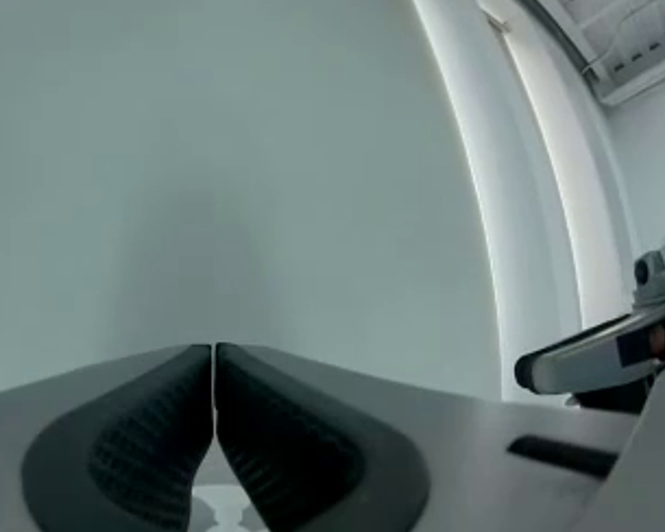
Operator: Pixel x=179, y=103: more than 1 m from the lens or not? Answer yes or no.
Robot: No
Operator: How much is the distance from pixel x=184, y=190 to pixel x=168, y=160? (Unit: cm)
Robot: 6.1 cm
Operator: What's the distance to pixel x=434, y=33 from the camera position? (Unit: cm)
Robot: 124.7 cm
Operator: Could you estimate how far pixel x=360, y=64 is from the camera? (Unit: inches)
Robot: 34.4 in
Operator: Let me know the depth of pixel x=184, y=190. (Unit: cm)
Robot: 49.9 cm
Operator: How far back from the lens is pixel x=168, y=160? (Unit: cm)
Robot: 48.5 cm
